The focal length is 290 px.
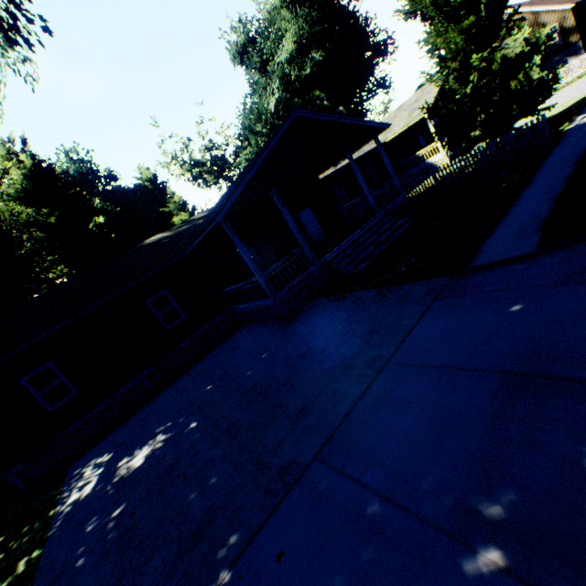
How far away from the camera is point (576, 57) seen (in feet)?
99.8

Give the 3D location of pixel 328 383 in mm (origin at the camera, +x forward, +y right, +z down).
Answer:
(6051, 728, 1863)

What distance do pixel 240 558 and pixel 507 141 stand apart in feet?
56.9

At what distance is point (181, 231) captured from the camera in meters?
17.1

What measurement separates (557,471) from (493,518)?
28.6 inches

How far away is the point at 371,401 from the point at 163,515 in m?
4.29

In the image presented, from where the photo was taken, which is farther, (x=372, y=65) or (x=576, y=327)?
(x=372, y=65)

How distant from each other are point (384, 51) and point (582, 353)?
56479 mm

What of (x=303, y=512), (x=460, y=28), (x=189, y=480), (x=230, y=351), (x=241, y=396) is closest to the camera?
(x=303, y=512)

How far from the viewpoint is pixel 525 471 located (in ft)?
9.12

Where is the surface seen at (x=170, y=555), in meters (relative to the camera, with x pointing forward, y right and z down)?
(4.39, -1.83, 3.93)

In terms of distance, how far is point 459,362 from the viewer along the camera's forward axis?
446 centimetres

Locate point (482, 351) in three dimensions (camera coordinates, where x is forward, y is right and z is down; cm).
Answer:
(438, 283, 87)

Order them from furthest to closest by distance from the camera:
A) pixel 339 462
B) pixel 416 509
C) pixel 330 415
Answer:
pixel 330 415 → pixel 339 462 → pixel 416 509

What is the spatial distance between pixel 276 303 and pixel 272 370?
340cm

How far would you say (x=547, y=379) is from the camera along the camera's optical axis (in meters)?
3.45

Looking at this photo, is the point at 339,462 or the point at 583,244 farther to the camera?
the point at 583,244

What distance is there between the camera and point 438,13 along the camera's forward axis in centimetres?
1429

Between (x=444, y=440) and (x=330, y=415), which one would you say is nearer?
(x=444, y=440)

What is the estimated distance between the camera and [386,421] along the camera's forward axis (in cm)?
427

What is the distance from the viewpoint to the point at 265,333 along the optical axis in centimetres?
1153

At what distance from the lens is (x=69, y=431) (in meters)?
11.3

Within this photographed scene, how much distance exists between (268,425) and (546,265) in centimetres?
602
